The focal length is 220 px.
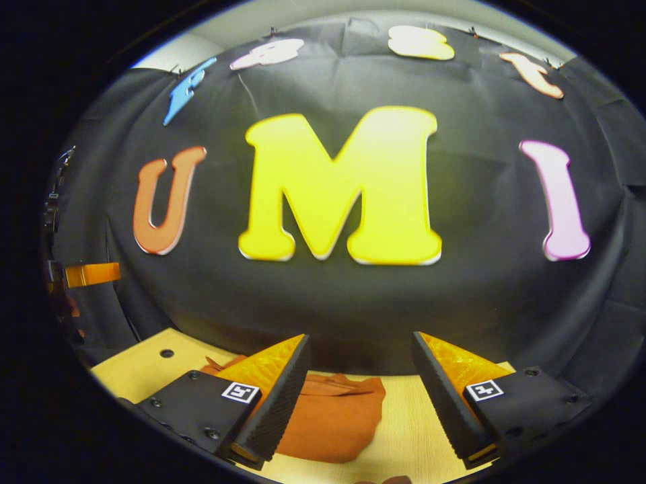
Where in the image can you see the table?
(401, 429)

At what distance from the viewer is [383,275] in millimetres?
331

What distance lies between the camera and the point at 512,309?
290 millimetres

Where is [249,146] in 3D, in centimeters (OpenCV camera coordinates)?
(-15.8, -22.0, 38.7)

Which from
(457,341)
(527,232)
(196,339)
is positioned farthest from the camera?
(196,339)

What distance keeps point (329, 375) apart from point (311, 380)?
0.161ft

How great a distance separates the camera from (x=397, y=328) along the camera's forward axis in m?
0.347

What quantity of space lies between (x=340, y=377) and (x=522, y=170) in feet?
2.140

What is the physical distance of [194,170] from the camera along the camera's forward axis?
0.423 m

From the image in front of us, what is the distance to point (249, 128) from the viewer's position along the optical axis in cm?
39.0

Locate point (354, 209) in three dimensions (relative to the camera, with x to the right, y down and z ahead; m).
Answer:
(0.050, -0.059, 0.335)

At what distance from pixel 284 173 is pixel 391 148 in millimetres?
191

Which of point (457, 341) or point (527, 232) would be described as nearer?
point (527, 232)

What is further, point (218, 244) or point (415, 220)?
point (218, 244)

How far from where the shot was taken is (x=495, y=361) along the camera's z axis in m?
0.341

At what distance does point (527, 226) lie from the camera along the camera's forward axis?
26.0cm

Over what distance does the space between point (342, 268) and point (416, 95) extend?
16.74 inches

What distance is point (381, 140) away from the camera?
1.049ft
